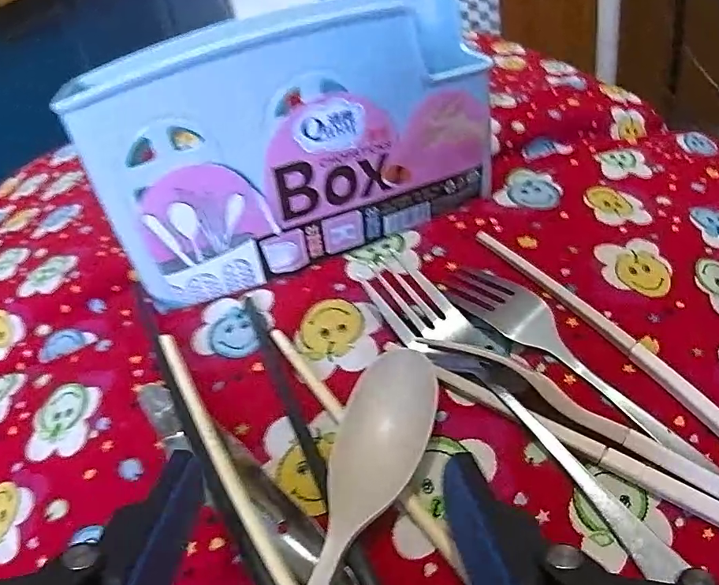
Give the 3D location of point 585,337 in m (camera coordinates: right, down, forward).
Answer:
(0.086, 0.016, 0.170)

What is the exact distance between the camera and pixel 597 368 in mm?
159

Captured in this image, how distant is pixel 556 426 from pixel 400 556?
6.3 centimetres

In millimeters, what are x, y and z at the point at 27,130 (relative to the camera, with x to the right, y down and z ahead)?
(-552, -289, 653)

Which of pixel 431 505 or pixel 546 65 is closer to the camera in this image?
pixel 431 505

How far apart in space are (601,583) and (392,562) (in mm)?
73

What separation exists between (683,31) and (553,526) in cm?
61.8

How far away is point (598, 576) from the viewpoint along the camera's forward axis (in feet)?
0.22

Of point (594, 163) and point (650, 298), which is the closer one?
point (650, 298)

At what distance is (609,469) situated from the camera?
13.0cm

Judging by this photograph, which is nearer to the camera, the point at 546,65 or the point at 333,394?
the point at 333,394

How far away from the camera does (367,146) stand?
20.1 cm

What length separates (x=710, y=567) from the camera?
100mm

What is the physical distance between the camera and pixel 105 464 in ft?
0.51

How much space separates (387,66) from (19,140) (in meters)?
0.75

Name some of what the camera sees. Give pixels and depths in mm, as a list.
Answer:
- light blue utensil box [292, 141]: 185 mm
- beige spoon [386, 418]: 143 mm

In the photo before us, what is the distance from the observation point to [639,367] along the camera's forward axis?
0.16 metres

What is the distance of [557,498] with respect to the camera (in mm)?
128
